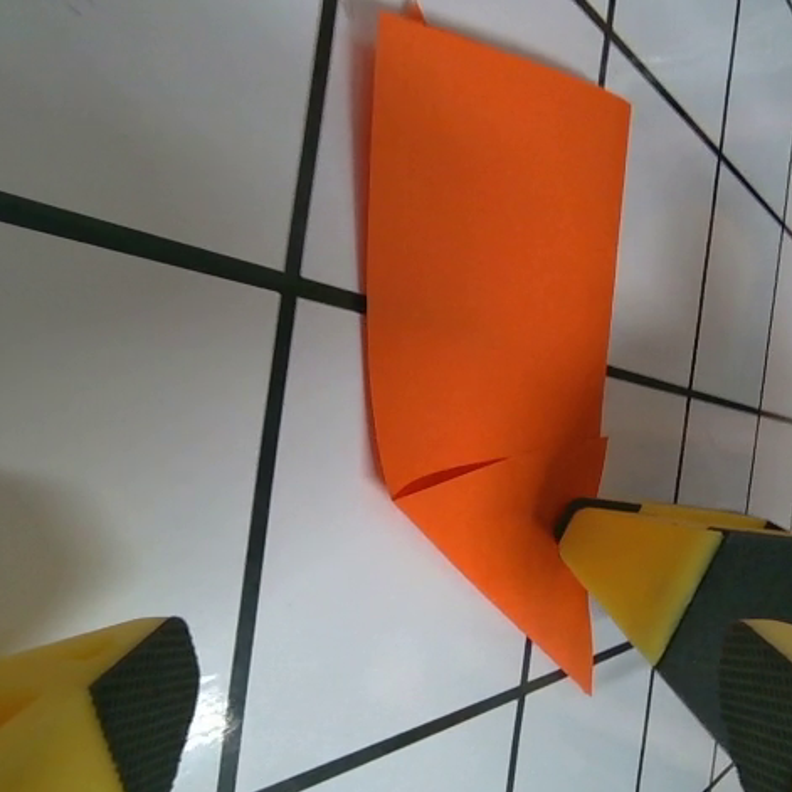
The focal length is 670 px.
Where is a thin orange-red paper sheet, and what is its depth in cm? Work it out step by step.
Location: (496, 155)
Edges: (469, 577), (504, 52)
Size in pixels = sqrt((504 - 469)^2 + (577 - 52)^2) = 526 px
True size ≈ 13.1 cm
Distance = focal length * true size / size in pixels = 670 * 13.1 / 526 = 16.7 cm
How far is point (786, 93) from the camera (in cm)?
33.4
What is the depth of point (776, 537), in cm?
15.2
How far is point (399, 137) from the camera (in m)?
0.14
